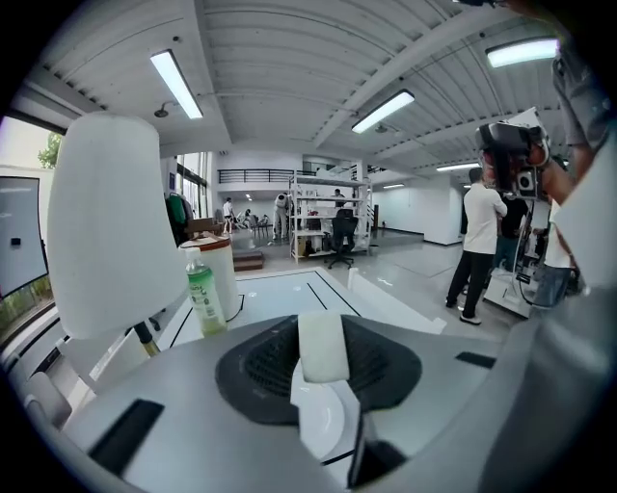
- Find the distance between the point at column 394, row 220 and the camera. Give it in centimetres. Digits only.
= 623
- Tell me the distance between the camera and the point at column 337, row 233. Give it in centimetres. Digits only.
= 274
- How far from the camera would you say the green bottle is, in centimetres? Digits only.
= 25
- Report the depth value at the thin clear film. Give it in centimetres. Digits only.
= Thin clear film not found
